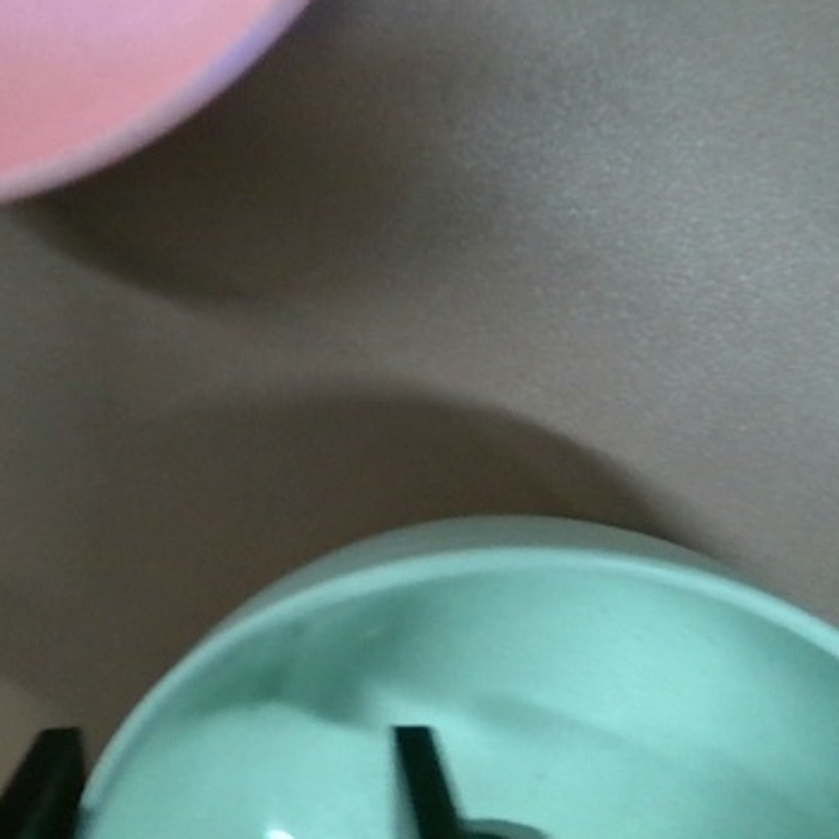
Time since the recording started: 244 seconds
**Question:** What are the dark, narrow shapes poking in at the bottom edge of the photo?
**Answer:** The gripper's fingers

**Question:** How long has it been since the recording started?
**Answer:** It has been 244 seconds since the recording started.

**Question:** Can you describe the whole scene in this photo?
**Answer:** A mint-green bowl sits at the bottom of the view and part of a pink, rounded dish shows in the top left corner, both on a plain grey-brown surface. Soft shadows fall around them. Dark gripper fingers poke in at the bottom edge.

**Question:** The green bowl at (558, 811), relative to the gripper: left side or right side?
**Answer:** right

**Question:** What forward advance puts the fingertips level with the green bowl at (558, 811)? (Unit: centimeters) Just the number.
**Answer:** 1.5

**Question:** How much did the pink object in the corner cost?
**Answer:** Can't tell from the photo

